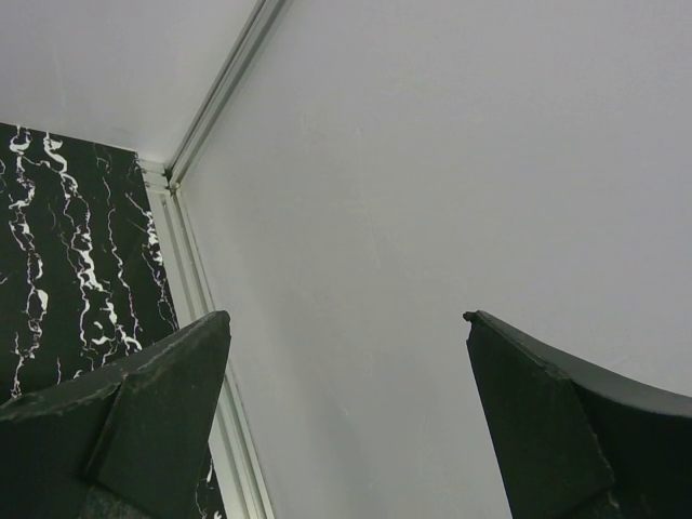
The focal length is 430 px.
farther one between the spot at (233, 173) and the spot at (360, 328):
The spot at (233, 173).
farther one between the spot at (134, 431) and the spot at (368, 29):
The spot at (368, 29).
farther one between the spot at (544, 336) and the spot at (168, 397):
The spot at (544, 336).
